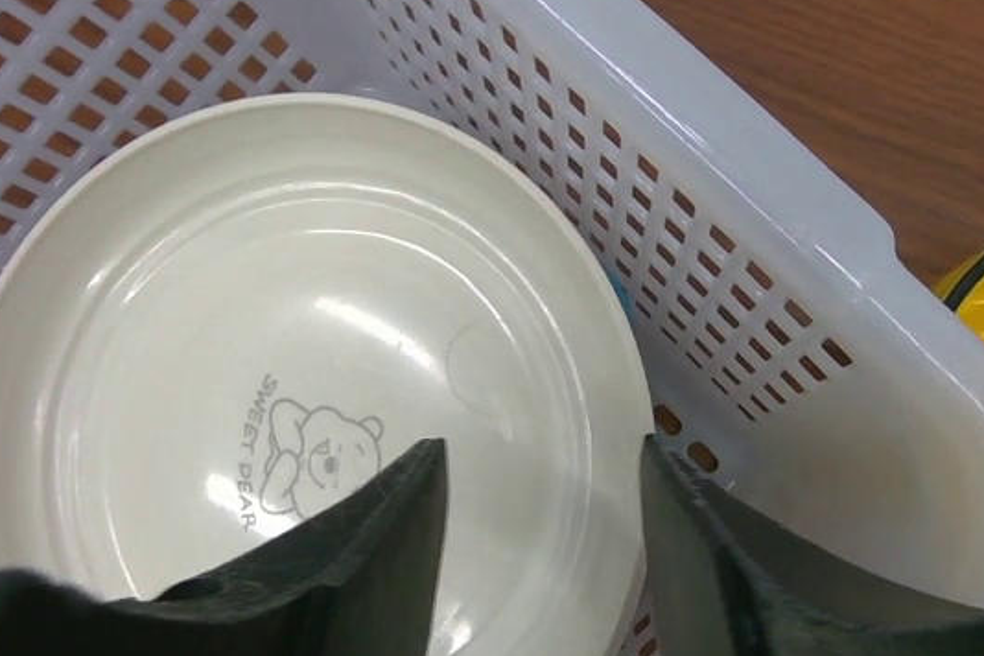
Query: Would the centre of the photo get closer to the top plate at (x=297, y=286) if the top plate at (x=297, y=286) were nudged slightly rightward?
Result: Yes.
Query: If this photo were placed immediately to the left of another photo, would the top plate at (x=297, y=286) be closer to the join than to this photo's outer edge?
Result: No.
